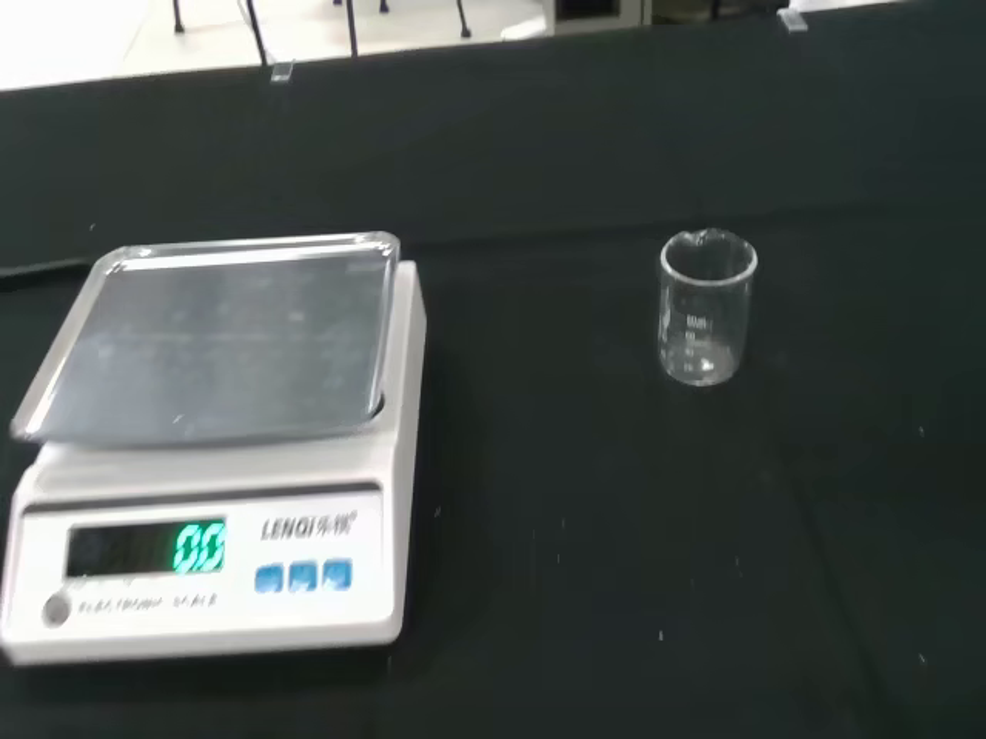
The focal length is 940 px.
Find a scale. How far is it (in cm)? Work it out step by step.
Pixel: (210, 504)
Endpoints: (39, 454), (415, 439)
Size in the image = sqrt((415 - 39)^2 + (454 - 439)^2) = 376 px
Actual size: about 19.1 cm
Depth = focal length * actual size / size in the image = 940 * 19.1 / 376 = 47.8 cm
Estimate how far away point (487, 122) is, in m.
0.827
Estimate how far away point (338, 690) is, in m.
0.436
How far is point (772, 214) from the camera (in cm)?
69.2
